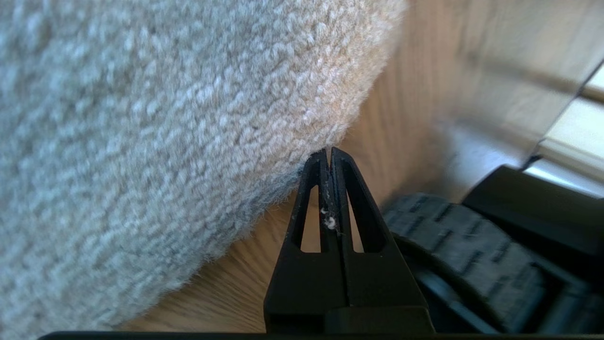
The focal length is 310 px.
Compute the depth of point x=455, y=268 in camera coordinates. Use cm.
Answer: around 20.7 cm
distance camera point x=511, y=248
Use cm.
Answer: around 22.0 cm
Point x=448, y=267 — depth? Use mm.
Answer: around 209 mm
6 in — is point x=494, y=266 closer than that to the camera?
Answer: no
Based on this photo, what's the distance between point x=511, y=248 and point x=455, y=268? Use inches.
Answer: around 2.0 in
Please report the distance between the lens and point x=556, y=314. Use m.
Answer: around 0.209 m
